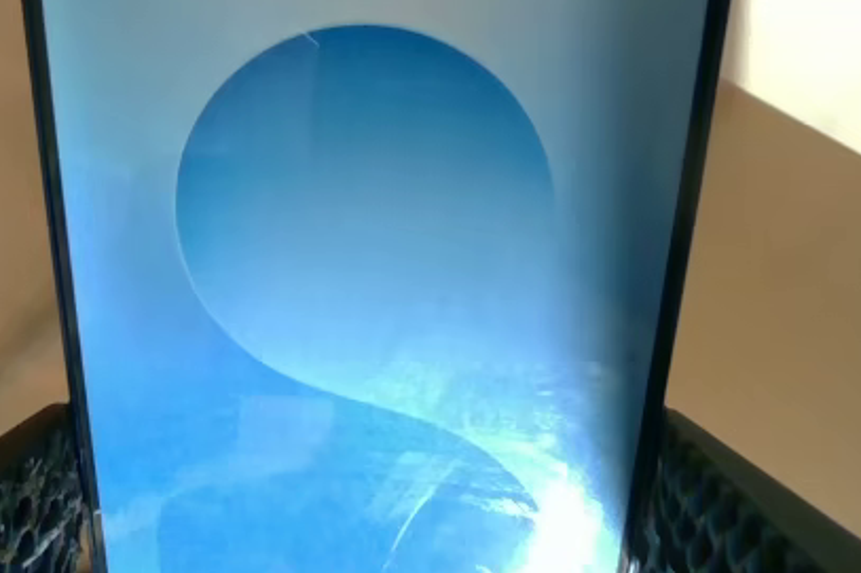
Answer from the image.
wrist cam: the phone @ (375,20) above or below the jaws' center line, how far
Give it in metres. -> 0.057 m up
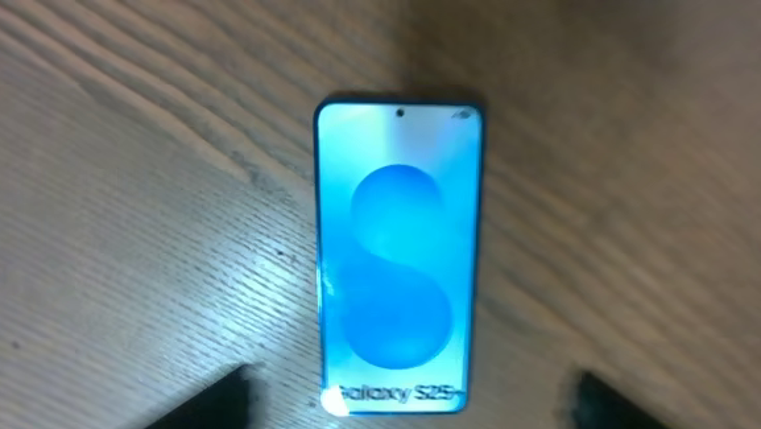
wrist cam: the phone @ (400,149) above or below the jaws' center line, how far
Give it in metres. -> 0.023 m up
